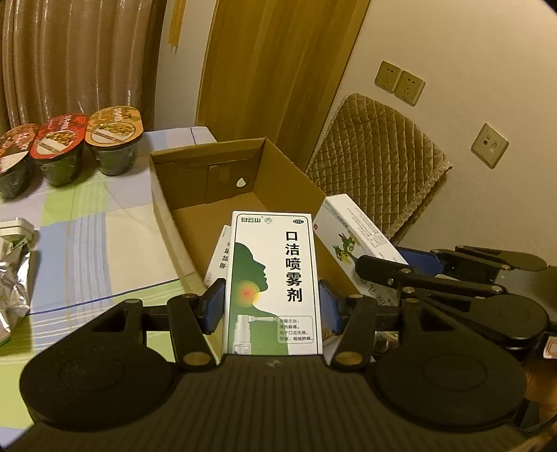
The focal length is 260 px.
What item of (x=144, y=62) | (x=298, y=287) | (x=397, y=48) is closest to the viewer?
(x=298, y=287)

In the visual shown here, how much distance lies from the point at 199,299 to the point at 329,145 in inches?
32.83

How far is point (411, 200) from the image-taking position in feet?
2.093

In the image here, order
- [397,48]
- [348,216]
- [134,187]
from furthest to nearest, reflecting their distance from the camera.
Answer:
[397,48]
[134,187]
[348,216]

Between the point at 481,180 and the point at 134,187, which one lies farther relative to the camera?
the point at 481,180

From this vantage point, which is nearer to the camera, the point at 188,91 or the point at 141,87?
the point at 188,91

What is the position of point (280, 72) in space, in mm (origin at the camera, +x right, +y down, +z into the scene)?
(20, -449, 692)

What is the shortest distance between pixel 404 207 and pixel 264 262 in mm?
628

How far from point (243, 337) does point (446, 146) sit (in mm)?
720

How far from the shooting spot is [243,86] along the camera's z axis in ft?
2.198

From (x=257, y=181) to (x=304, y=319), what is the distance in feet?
1.320

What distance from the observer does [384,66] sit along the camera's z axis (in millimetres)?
661

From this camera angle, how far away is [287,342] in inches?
4.98

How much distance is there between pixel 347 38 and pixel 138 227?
2.749 ft

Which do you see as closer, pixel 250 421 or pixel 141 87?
pixel 250 421

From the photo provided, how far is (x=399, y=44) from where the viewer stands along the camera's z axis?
0.591 metres

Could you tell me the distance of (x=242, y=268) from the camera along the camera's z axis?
5.94 inches

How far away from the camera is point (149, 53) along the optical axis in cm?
105.4

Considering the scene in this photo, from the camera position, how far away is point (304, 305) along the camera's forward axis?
14.0 centimetres

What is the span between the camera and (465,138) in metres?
0.525

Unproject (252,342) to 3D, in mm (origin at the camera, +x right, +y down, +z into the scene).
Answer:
(-11, 63, 126)

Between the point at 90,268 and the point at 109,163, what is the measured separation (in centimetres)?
22.3

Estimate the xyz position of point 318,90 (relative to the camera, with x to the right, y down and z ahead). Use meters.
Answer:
(0.152, -0.455, 0.813)
